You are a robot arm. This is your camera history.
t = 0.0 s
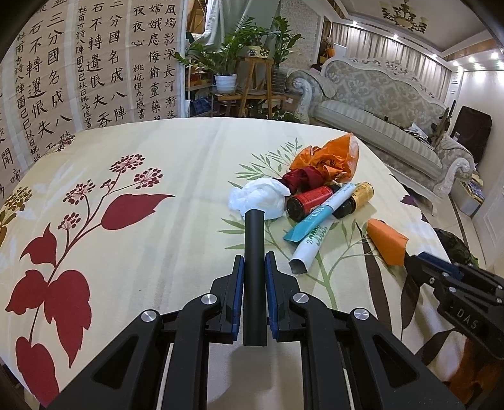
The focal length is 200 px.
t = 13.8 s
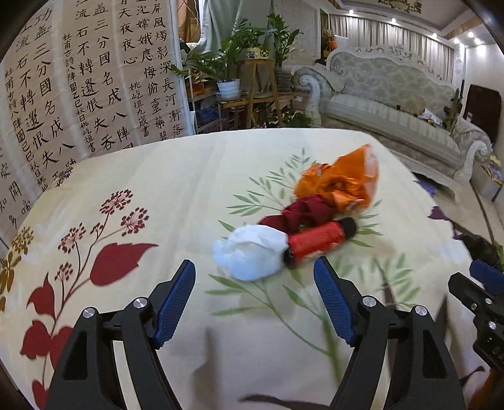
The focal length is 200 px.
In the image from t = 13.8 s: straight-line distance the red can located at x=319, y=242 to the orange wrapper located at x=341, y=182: 2.5 inches.
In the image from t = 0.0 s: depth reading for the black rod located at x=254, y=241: 5.2 inches.
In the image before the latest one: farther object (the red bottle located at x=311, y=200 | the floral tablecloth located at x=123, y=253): The red bottle.
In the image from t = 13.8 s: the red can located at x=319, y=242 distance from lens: 5.6 inches.
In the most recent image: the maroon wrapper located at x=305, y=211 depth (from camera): 6.3 inches.
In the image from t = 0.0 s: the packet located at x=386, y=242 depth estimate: 6.2 inches.
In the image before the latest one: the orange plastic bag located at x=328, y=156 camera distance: 8.6 inches.
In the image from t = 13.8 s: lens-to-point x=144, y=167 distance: 11.6 inches.
